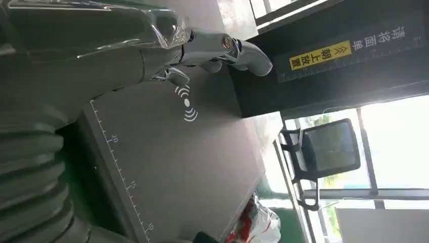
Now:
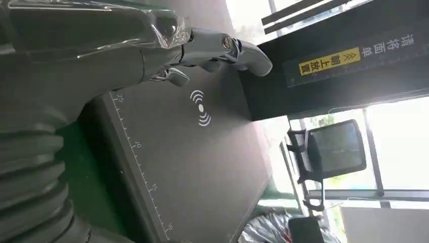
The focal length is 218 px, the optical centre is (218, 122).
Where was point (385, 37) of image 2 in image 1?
[376, 30]
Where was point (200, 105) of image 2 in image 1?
[185, 99]
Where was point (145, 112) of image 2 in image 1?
[124, 105]
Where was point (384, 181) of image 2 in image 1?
[379, 181]
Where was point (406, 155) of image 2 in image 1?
[400, 155]
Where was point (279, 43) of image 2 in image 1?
[268, 36]
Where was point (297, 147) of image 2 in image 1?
[291, 146]
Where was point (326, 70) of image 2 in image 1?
[317, 64]
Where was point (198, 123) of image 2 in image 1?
[183, 118]
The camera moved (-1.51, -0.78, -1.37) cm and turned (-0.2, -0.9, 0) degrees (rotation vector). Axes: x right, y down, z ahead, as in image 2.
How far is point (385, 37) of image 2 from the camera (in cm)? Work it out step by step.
In image 1: (376, 30)
Lens distortion: small
Without the rotation = (376, 30) rotated by (0.2, 0.9, 0) degrees = (382, 28)
Disparity in y = 28 - 37 = -9 px, too small to triangulate
Depth ≈ 33.4 cm
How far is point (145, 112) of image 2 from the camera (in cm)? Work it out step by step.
In image 1: (124, 105)
Lens distortion: small
Without the rotation = (124, 105) rotated by (0.2, 0.9, 0) degrees = (128, 104)
Disparity in x = 128 - 145 = -17 px
Pixels from centre = 128 - 218 = -90 px
Depth = (focal length × move right - pixels from centre × move ahead) / disparity = (218 × (-1.51) - (-90) × (-1.37)) / (-17) = (-329.18 - 123.3) / (-17) = -452.48 / (-17) = 26.6 cm
